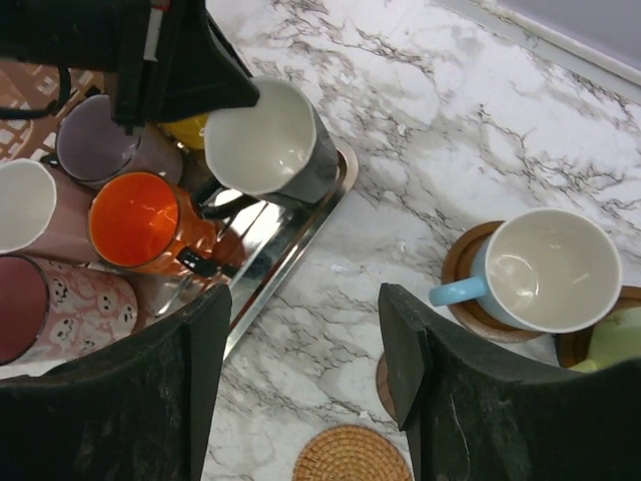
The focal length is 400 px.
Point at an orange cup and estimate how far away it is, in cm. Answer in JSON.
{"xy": [147, 229], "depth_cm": 41.0}
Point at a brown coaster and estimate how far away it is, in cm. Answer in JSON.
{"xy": [351, 453], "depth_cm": 34.7}
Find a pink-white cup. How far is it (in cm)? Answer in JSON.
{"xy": [63, 311], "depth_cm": 30.7}
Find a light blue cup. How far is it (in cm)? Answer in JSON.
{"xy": [546, 273], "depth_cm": 32.5}
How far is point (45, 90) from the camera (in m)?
0.355
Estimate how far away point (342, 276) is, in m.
0.386
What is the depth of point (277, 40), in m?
0.454
